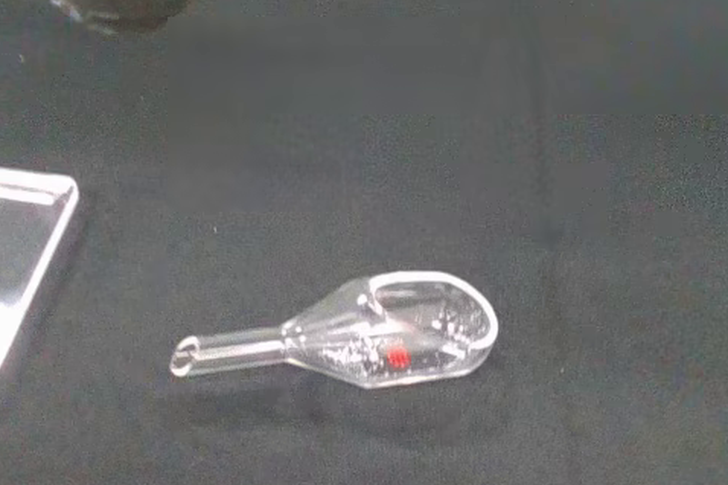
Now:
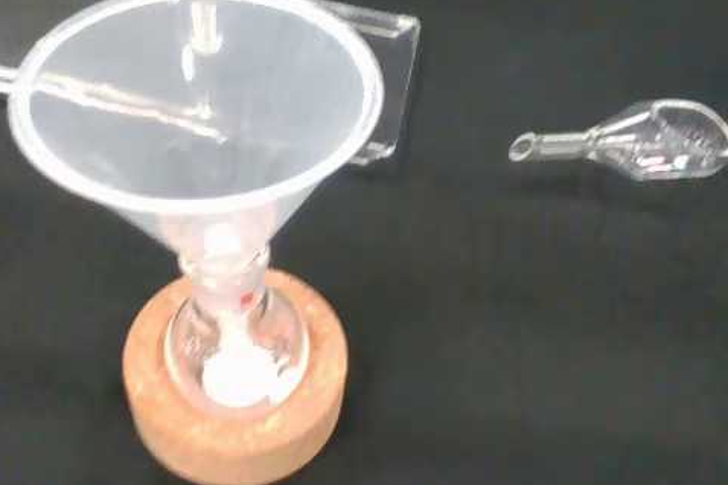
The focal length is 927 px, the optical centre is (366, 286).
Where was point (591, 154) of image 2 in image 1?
[291, 358]
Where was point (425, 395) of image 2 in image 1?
out of view
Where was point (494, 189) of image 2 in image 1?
[148, 421]
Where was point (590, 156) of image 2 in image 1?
[290, 360]
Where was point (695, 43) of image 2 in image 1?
[465, 186]
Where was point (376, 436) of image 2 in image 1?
out of view
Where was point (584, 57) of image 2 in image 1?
[313, 214]
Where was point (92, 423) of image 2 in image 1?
out of view
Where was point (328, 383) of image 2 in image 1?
out of view
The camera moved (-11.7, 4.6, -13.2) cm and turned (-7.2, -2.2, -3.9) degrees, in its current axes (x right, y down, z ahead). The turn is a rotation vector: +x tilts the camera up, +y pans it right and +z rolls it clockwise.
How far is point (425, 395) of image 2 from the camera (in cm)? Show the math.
In image 1: out of view, so can't triangulate
Estimated depth ≈ 36.2 cm
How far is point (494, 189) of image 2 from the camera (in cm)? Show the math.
In image 1: (148, 421)
Lens distortion: small
Corrected for the turn = (148, 421) rotated by (7.2, 2.2, 3.9) degrees = (183, 289)
Shift in x = 183 - 494 = -311 px
Pixels from centre = 183 - 366 = -183 px
Depth = (focal length * move right - pixels from centre * move ahead) / shift = (927 * (-11.7) - (-183) * (-13.2)) / (-311) = (-10845.9 - 2415.6) / (-311) = -13261.5 / (-311) = 42.6 cm
